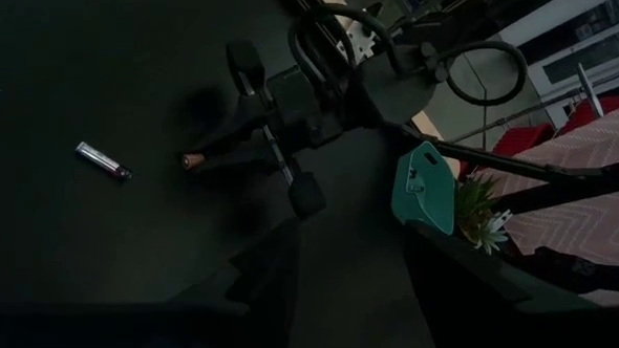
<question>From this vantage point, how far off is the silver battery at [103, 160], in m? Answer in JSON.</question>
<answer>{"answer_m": 0.281}</answer>
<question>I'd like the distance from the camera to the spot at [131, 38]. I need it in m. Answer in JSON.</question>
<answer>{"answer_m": 0.339}</answer>
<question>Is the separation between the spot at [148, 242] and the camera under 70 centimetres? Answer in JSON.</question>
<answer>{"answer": true}</answer>
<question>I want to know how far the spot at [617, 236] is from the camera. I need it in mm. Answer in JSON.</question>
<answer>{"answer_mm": 1213}</answer>
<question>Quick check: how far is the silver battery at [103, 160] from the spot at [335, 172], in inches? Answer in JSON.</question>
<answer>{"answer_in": 11.5}</answer>
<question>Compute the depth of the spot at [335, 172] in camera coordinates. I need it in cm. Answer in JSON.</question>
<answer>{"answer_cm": 48.8}</answer>
